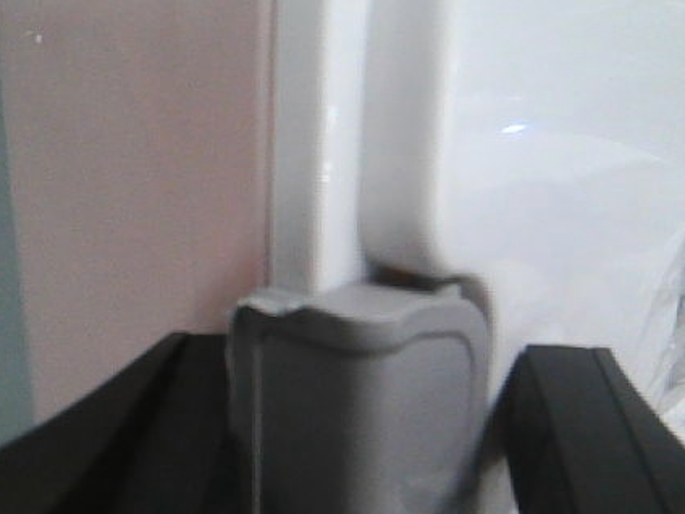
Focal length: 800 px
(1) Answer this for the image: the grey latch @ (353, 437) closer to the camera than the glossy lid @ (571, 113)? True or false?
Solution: True.
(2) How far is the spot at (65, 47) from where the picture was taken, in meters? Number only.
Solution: 0.115
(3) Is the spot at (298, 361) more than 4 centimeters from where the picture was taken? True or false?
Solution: True.
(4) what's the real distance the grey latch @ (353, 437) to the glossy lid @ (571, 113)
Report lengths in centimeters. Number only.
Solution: 5.7
